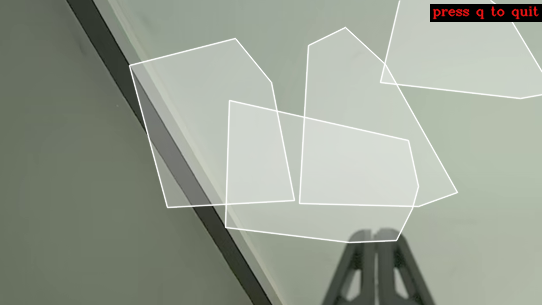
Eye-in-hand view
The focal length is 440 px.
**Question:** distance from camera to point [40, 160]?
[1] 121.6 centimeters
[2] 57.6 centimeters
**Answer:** [2]

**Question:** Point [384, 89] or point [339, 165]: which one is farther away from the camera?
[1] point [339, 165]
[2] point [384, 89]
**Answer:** [1]

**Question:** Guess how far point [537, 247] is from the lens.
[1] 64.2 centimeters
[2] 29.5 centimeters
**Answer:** [1]

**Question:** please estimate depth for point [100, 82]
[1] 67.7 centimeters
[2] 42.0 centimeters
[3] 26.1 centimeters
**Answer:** [1]

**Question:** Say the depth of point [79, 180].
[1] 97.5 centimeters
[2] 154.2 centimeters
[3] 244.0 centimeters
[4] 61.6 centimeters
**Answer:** [4]

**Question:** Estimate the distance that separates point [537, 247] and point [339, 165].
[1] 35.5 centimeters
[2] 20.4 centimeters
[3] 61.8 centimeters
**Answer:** [1]

